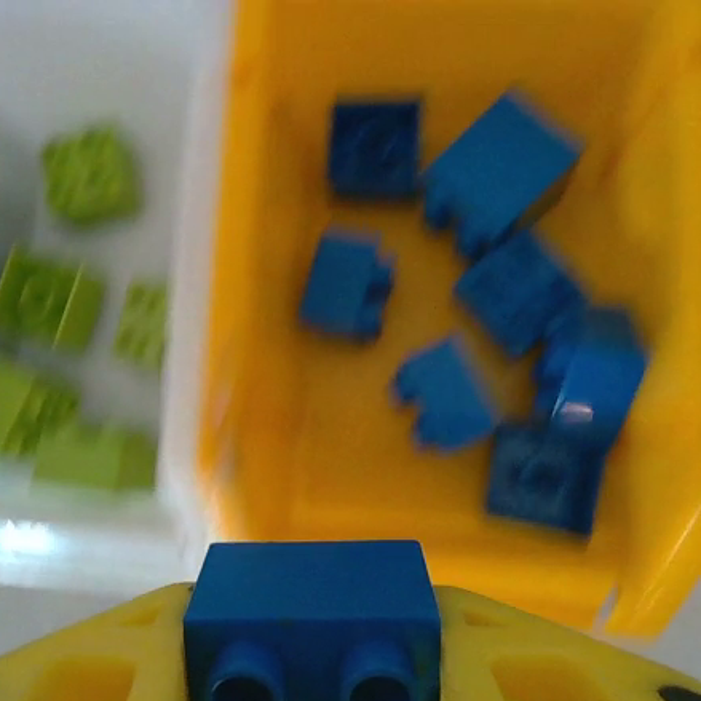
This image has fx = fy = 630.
Q: To shift a digital zoom from framing the square blue brick at x=372, y=139 to framing the motion-blurred blue brick at x=494, y=179, which horizontal direction must the view pan in the image, right or left?
(a) right (b) left
A: a
Q: A point further along the ray from the motion-blurred blue brick at x=494, y=179 past the square lime brick at x=18, y=406 lies on which side of the square lime brick at x=18, y=406, left or right?
(a) left (b) right
A: a
Q: Suppose a robot must pull the square lime brick at x=18, y=406, not push it, so it lines up with the image centre. Which side of the square lime brick at x=18, y=406 should the gripper hold, left or right?
(a) left (b) right
A: b
